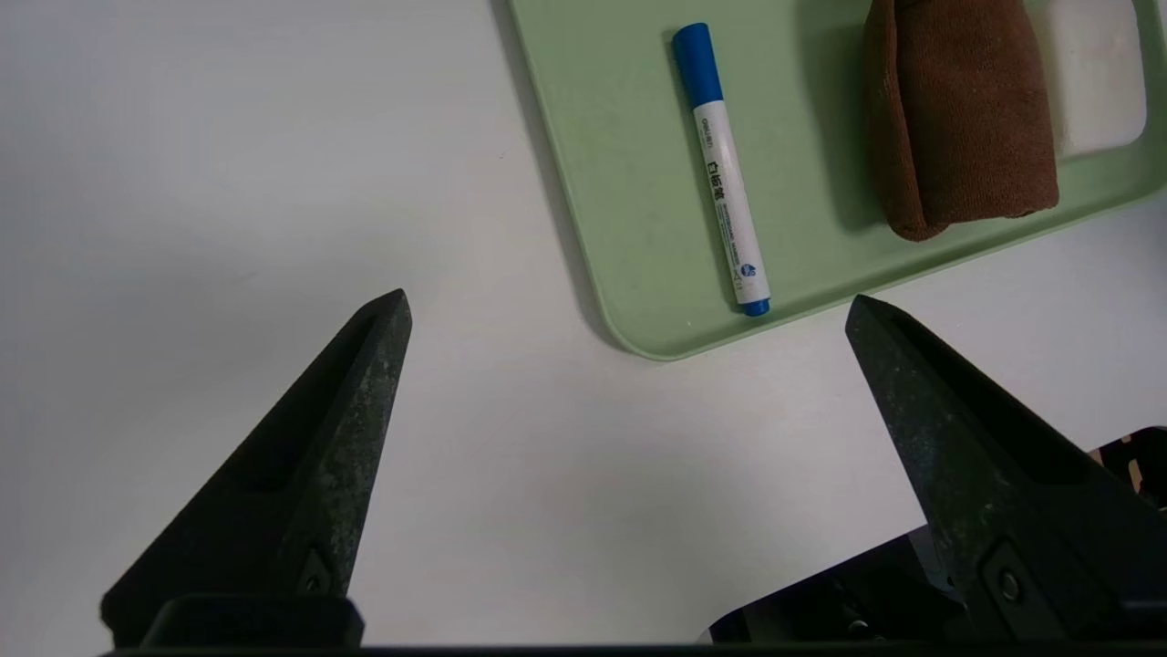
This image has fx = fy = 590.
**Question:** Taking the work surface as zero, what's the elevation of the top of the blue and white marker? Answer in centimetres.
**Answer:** 1.8 centimeters

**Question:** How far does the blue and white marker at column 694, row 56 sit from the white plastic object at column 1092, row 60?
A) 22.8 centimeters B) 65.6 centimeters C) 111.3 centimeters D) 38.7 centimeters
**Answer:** A)

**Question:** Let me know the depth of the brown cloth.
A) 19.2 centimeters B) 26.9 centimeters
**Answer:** B)

